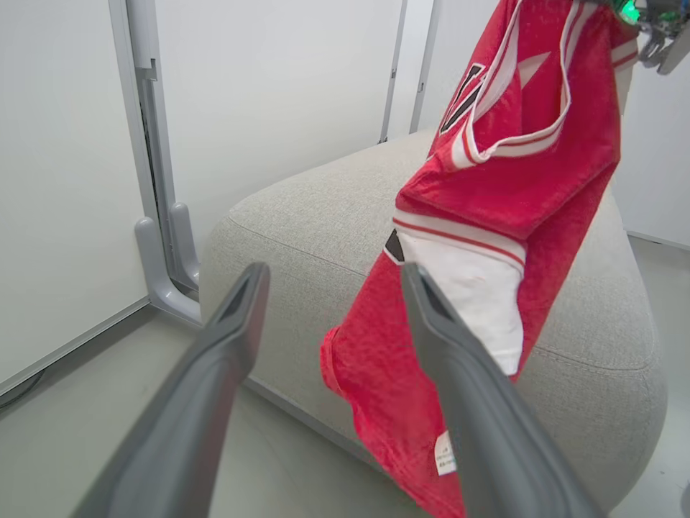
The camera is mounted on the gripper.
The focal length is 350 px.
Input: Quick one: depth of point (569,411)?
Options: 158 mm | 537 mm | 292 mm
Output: 292 mm
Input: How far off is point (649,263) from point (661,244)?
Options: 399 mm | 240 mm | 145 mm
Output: 240 mm
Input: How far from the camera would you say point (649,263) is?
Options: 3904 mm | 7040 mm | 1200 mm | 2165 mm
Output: 1200 mm
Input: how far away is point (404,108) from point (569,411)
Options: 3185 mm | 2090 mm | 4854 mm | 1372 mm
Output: 1372 mm
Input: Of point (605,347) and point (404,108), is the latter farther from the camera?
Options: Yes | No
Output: Yes
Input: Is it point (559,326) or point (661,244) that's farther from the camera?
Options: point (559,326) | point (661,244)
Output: point (661,244)
